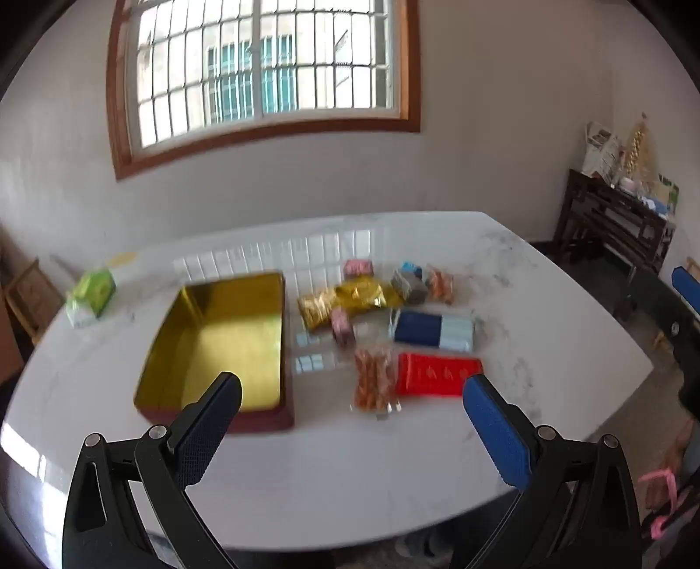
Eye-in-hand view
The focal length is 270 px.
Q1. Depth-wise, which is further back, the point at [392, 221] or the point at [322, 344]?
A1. The point at [392, 221].

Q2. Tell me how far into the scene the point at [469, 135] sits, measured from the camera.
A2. Approximately 46.7 inches.

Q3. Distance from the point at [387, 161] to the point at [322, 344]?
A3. Approximately 45.2 inches.

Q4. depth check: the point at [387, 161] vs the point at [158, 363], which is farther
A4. The point at [387, 161].

